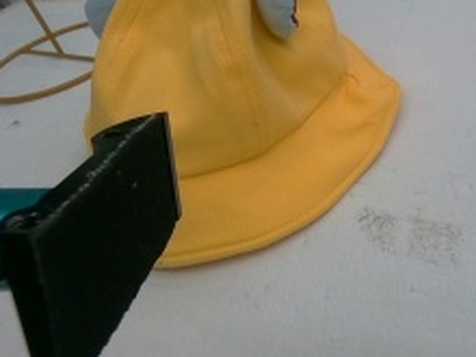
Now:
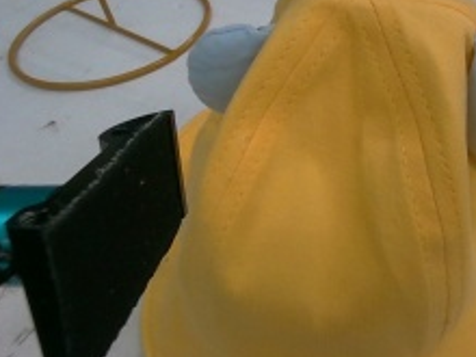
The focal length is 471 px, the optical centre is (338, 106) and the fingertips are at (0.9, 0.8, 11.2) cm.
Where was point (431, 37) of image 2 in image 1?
out of view
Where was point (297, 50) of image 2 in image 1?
out of view
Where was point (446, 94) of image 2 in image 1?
out of view
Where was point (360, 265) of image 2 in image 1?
[193, 95]
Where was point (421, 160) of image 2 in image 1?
[218, 24]
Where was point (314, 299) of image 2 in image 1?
[169, 119]
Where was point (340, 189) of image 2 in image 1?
[182, 58]
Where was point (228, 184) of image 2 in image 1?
[109, 64]
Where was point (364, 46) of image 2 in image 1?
out of view
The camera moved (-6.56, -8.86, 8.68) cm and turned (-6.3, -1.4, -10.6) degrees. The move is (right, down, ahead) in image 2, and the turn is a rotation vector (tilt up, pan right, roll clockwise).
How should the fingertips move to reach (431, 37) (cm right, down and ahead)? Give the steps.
Same point in image 1: out of view, so can't triangulate
Depth ≈ 14.3 cm
Right of the camera = (x - centre x) × depth / focal length = (431 - 338) × 14.3 / 471 = 2.8 cm
Down from the camera = (y - centre y) × depth / focal length = (37 - 106) × 14.3 / 471 = -2.1 cm
Offset = (right, down, depth) - fingertips = (2.8, -2.1, 14.3) - (0.9, 0.8, 11.2) = (1.9, -2.9, 3.1) cm
Is that point where the fingertips would close? no
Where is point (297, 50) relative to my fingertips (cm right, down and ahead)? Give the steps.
Same point in image 1: out of view, so can't triangulate
Depth ≈ 14.8 cm
Right of the camera = (x - centre x) × depth / focal length = (297 - 338) × 14.8 / 471 = -1.3 cm
Down from the camera = (y - centre y) × depth / focal length = (50 - 106) × 14.8 / 471 = -1.8 cm
Offset = (right, down, depth) - fingertips = (-1.3, -1.8, 14.8) - (0.9, 0.8, 11.2) = (-2.2, -2.6, 3.6) cm
Is that point where the fingertips would close? no
